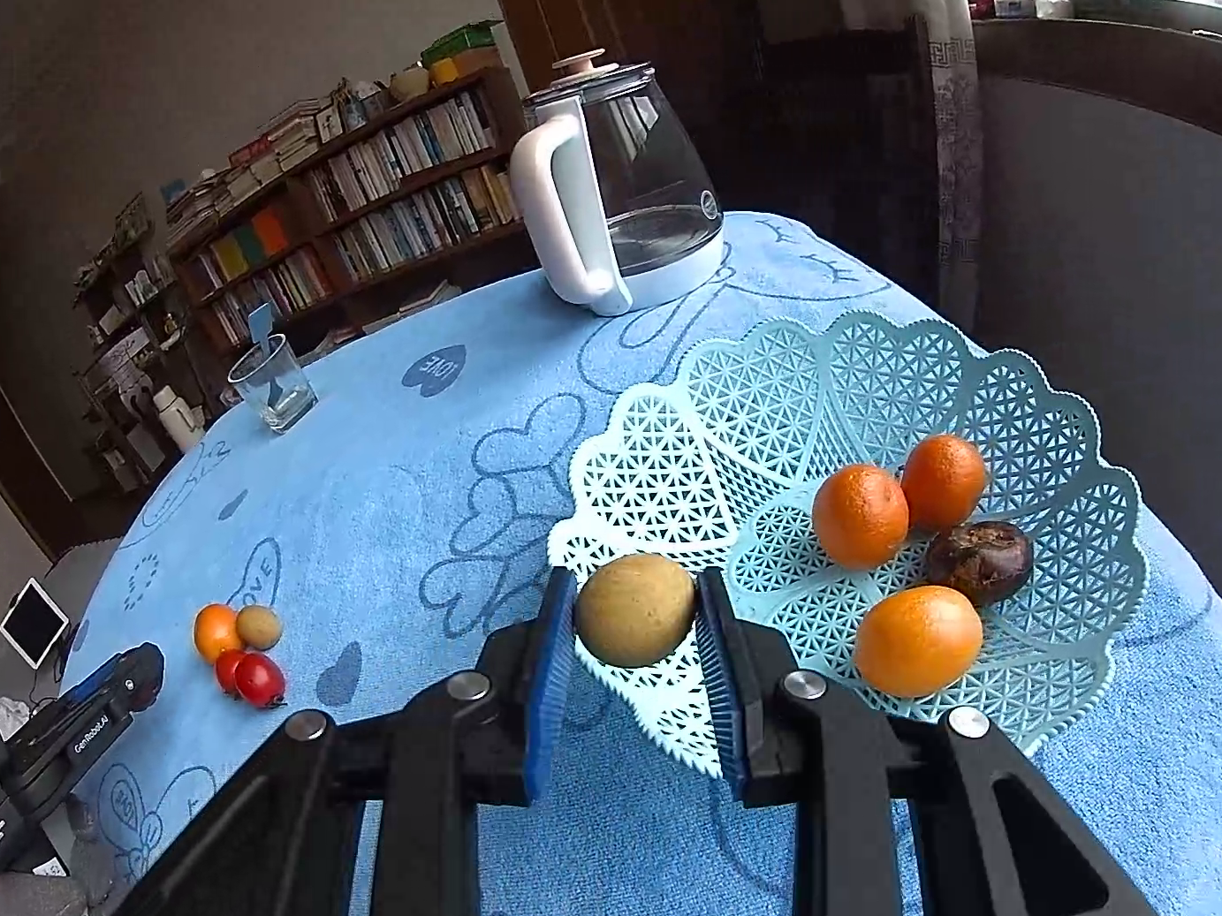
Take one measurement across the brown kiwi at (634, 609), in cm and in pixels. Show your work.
True span: about 2.5 cm
Edge pixels: (634, 554), (634, 669)
Span in the image = 669 - 554 = 115 px
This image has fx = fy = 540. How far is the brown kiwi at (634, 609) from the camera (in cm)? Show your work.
Distance from the camera = focal length * true span / span in the image = 540 * 2.5 / 115 = 11.7 cm
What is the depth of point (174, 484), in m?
0.441
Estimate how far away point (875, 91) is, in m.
0.829
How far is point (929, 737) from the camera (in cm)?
6.6
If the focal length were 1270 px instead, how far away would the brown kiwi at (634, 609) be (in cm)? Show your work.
Distance from the camera = focal length * true span / span in the image = 1270 * 2.5 / 115 = 27.6 cm
